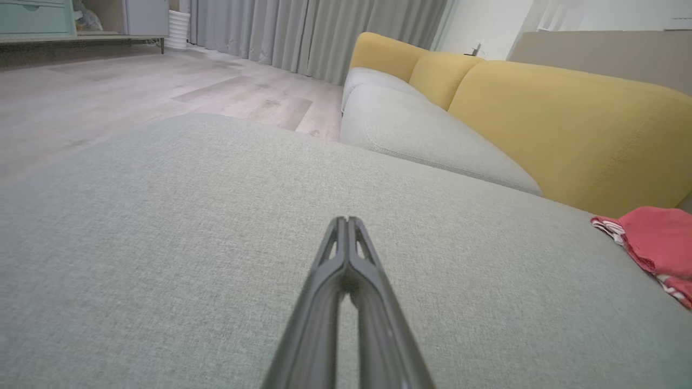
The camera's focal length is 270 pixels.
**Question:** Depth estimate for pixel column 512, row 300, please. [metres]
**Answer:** 0.232m.

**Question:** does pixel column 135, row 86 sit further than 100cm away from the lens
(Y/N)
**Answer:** Y.

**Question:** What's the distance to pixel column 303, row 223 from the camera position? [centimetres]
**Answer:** 24.5cm.

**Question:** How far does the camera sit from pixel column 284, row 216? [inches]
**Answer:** 9.7in.

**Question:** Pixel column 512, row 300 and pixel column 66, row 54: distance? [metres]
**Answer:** 2.808m.

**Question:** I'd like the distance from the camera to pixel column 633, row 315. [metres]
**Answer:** 0.256m.

